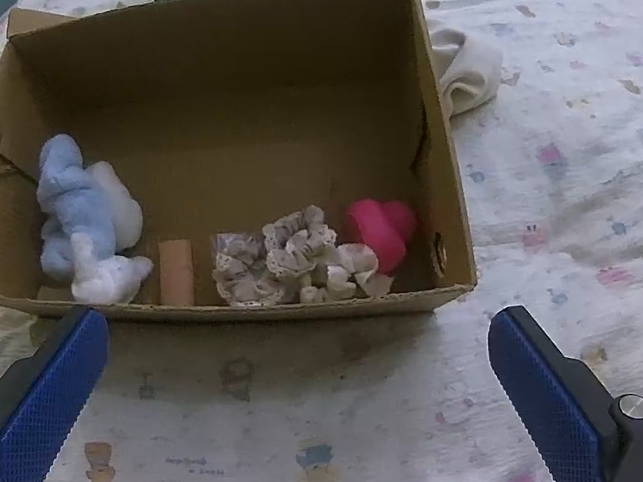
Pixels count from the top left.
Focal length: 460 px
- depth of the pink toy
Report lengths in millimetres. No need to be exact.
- 260 millimeters from the camera.
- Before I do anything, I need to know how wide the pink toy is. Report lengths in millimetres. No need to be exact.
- Around 40 millimeters across.
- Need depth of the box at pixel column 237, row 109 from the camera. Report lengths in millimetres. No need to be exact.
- Maybe 347 millimeters.
